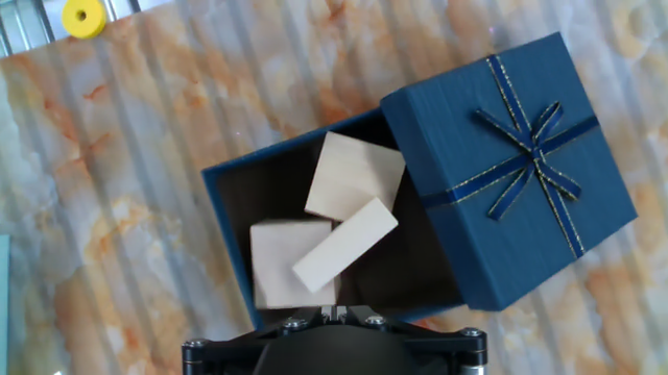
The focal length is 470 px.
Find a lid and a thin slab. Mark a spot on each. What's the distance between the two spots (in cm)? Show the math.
Lid: pixel (522, 166), depth ≈ 31.5 cm
Thin slab: pixel (347, 245), depth ≈ 32.0 cm
Difference across the image ≈ 12.9 cm
Depth difference = 32.0 - 31.5 = 0.5 cm
Straight-line distance = √(difference across the image² + depth difference²) = √(12.9² + 0.5²) = 12.9 cm
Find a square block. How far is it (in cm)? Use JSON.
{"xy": [355, 174], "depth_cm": 33.4}
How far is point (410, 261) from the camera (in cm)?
39.2
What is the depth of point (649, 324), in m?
0.38
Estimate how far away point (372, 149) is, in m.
0.33
